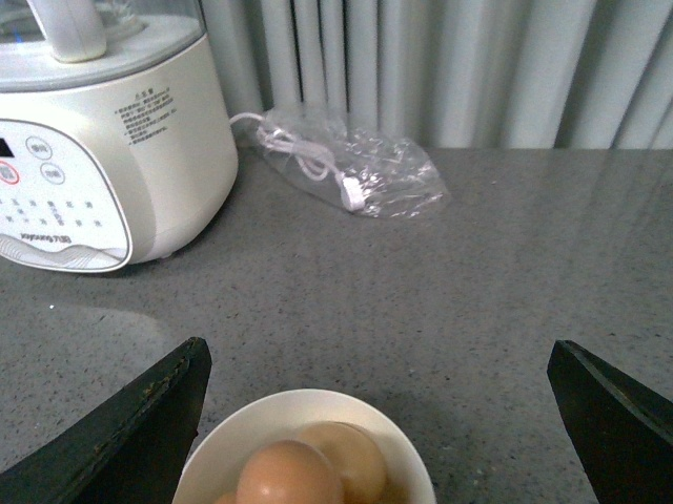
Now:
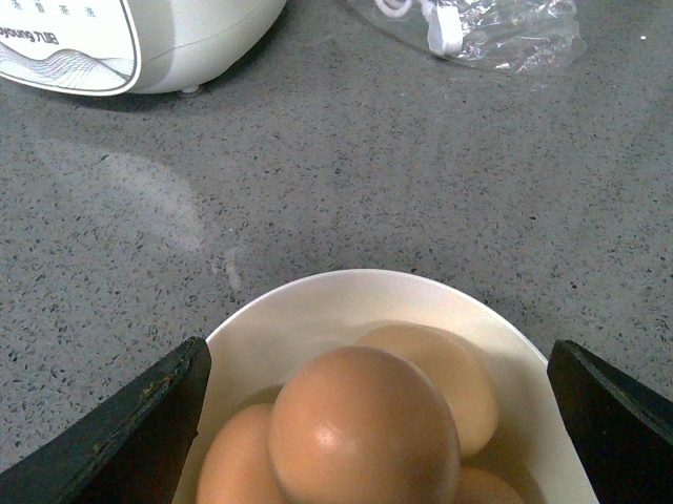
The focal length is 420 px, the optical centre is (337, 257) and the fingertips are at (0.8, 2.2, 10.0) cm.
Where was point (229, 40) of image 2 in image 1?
[195, 221]
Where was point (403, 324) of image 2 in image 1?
[324, 424]
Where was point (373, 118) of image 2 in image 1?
[305, 265]
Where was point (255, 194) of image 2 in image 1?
[220, 336]
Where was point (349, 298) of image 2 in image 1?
[288, 410]
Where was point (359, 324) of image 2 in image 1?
[297, 427]
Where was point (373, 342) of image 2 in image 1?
[304, 436]
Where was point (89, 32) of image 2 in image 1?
[95, 233]
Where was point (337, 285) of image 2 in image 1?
[279, 404]
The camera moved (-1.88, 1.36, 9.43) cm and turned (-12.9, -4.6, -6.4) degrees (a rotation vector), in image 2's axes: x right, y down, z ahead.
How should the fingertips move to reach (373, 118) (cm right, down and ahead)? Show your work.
In image 1: (305, 265)
Lens distortion: small
Corrected for the turn = (305, 265) rotated by (12.9, 4.6, 6.4) degrees = (343, 168)
Parallax in y = 168 - 118 = 50 px
Pixels from centre = 168 - 257 = -89 px
Depth = (focal length * move down - pixels from centre * move ahead) / parallax = (420 * 1.36 - (-89) * 9.43) / 50 = (571.2 - (-839.27)) / 50 = 1410.47 / 50 = 28.2 cm
Right of the camera = (x - centre x) * depth / focal length = (373 - 337) * 28.2 / 420 = 2.4 cm
Down from the camera = (y - centre y) * depth / focal length = (118 - 257) * 28.2 / 420 = -9.3 cm
Offset = (right, down, depth) - fingertips = (2.4, -9.3, 28.2) - (0.8, 2.2, 10.0) = (1.6, -11.5, 18.2) cm
Between the fingers? no
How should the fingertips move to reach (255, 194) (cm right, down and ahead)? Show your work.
In image 1: (220, 336)
Lens distortion: small
Corrected for the turn = (220, 336) rotated by (12.9, 4.6, 6.4) degrees = (254, 229)
Parallax in y = 229 - 194 = 35 px
Pixels from centre = 229 - 257 = -28 px
Depth = (focal length * move down - pixels from centre * move ahead) / parallax = (420 * 1.36 - (-28) * 9.43) / 35 = (571.2 - (-264.04)) / 35 = 835.24 / 35 = 23.9 cm
Right of the camera = (x - centre x) * depth / focal length = (255 - 337) * 23.9 / 420 = -4.7 cm
Down from the camera = (y - centre y) * depth / focal length = (194 - 257) * 23.9 / 420 = -3.6 cm
Offset = (right, down, depth) - fingertips = (-4.7, -3.6, 23.9) - (0.8, 2.2, 10.0) = (-5.5, -5.8, 13.9) cm
Between the fingers? no
